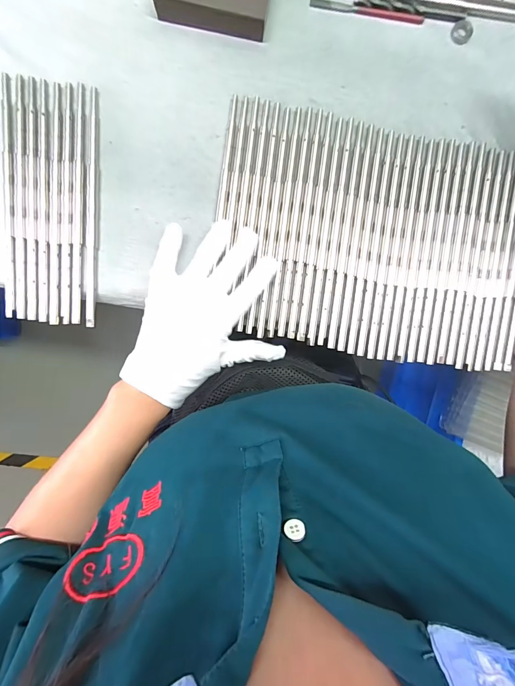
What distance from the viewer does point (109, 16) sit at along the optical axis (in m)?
0.30

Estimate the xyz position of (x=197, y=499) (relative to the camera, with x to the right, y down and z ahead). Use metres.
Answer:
(-0.034, 0.088, 0.191)

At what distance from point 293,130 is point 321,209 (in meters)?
0.08

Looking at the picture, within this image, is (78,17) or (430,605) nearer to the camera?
(430,605)

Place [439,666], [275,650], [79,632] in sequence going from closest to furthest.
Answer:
[439,666] < [275,650] < [79,632]

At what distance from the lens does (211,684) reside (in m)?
0.12

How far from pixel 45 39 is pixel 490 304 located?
0.48 m

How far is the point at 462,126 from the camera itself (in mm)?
327

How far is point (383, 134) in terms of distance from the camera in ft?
1.05

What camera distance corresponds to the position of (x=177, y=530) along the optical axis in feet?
0.59

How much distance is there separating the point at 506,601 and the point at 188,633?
0.14 m

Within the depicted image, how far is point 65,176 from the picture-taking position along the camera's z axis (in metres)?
0.30

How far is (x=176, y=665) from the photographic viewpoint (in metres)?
0.14

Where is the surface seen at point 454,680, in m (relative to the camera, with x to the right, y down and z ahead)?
(0.065, 0.111, 0.111)

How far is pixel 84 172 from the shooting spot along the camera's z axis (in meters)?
0.31

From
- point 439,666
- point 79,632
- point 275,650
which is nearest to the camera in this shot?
point 439,666

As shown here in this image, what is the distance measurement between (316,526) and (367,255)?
0.798 ft

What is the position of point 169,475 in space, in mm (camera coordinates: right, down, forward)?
(-55, 82, 209)

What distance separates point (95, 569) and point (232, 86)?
38.7 centimetres

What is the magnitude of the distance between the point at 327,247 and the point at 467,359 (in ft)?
0.58

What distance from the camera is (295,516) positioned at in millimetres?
181

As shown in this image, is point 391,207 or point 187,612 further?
point 391,207

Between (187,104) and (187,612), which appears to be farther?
(187,104)
